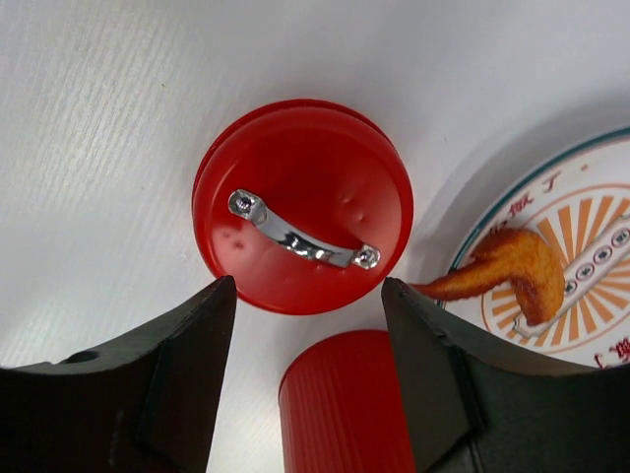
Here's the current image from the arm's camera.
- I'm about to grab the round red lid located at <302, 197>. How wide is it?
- Roughly 102 millimeters.
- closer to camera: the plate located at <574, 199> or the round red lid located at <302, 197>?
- The round red lid.
